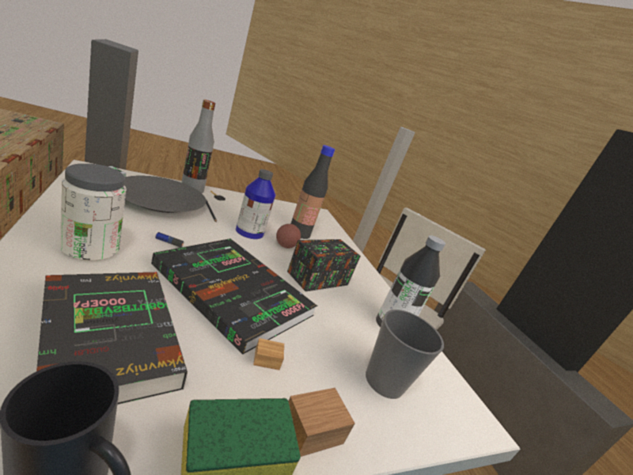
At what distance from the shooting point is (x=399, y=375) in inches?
17.87

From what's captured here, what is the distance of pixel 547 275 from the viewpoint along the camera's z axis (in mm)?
1528

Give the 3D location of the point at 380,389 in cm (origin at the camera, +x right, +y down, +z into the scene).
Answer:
(9.0, 21.3, 47.6)

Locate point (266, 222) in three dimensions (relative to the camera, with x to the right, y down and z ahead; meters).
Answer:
(-0.114, -0.035, 0.773)

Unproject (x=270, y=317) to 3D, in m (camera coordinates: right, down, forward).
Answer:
(-0.070, 0.122, 0.515)

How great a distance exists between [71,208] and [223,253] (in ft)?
0.79

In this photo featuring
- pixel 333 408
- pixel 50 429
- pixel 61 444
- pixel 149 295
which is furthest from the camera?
pixel 149 295

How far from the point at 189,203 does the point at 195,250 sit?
9.47 inches

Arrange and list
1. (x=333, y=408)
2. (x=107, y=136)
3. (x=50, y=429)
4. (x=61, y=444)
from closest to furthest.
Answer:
(x=61, y=444) → (x=50, y=429) → (x=333, y=408) → (x=107, y=136)

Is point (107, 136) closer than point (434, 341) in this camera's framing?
No

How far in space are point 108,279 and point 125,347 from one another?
0.429 ft

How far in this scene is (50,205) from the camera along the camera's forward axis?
0.63 meters

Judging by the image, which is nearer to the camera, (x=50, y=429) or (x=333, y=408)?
(x=50, y=429)

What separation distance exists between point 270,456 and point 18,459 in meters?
0.19

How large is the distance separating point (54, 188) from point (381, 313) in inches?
27.21

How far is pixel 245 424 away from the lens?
0.33 meters

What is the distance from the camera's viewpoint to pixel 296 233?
2.495 ft

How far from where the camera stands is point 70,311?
398mm

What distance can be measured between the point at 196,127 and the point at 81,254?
440mm

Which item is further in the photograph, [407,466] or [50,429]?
[407,466]

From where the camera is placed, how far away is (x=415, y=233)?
168.3cm

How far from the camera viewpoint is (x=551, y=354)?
4.825ft

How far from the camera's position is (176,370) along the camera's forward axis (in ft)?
1.23
